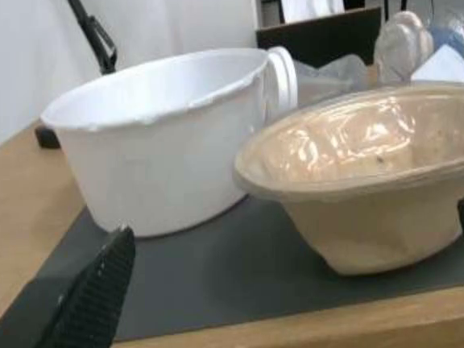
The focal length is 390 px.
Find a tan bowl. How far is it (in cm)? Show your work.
Pixel: (326, 167)
Opposite edges: (371, 92), (418, 259)
Span in pixels = √((418 - 371)² + (259 - 92)²) = 173 px
Real span ≈ 12.7 cm
Distance from the camera = focal length · real span / span in pixels = 390 · 12.7 / 173 = 28.6 cm
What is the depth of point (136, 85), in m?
0.476
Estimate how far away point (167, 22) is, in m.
0.780
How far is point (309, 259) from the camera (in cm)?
28.8
